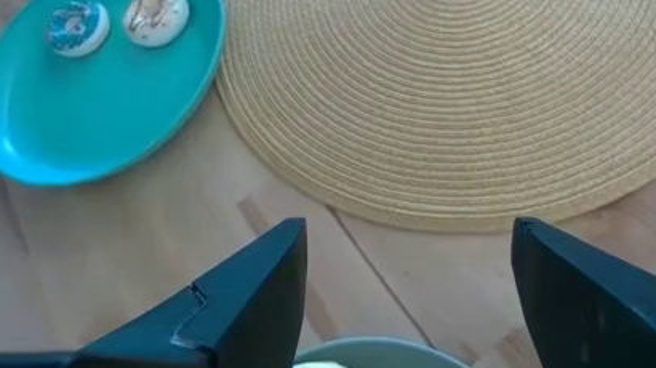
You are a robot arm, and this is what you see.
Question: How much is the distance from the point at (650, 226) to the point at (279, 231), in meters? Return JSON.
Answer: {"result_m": 0.226}

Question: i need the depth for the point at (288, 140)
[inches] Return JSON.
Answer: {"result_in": 13.1}

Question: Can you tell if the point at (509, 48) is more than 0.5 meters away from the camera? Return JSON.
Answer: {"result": false}

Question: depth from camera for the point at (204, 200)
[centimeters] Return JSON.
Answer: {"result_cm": 33.6}

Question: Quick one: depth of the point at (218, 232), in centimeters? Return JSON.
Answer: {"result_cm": 32.5}

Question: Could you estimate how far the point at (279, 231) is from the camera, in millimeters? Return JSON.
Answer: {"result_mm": 100}

